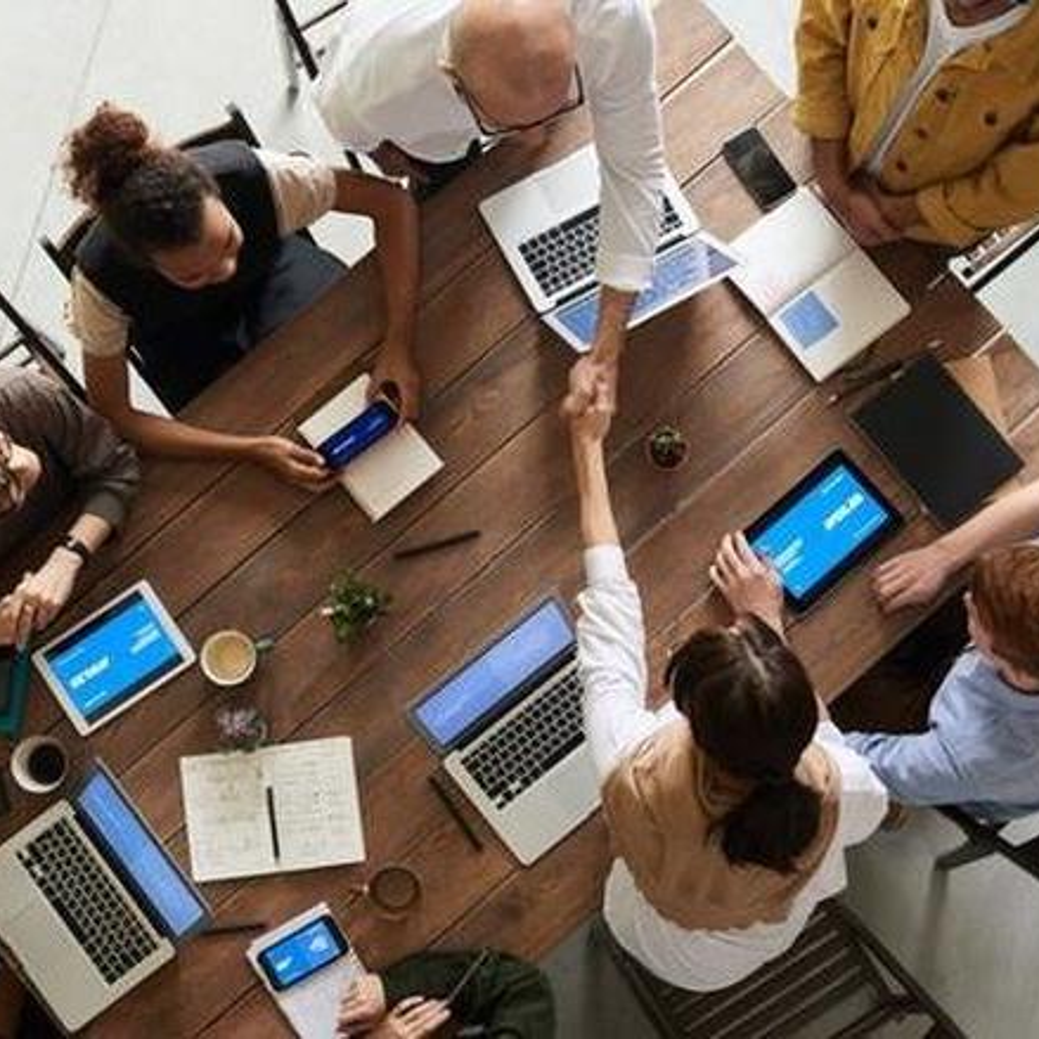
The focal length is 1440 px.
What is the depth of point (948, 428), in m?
2.439
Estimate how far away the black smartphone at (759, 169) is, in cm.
259.0
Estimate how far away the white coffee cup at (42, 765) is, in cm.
241.6
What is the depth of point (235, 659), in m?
2.426
